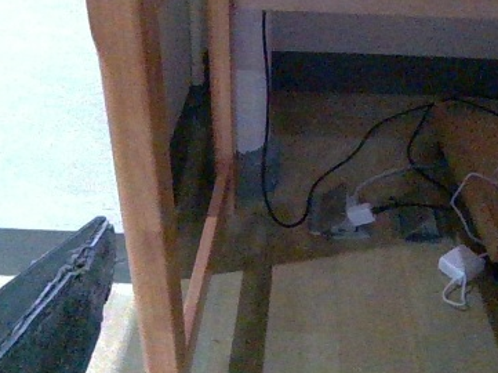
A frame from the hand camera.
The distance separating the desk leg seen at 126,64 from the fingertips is 0.319 metres.
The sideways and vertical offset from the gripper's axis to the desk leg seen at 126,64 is 0.120 metres to the left and 0.087 metres down.
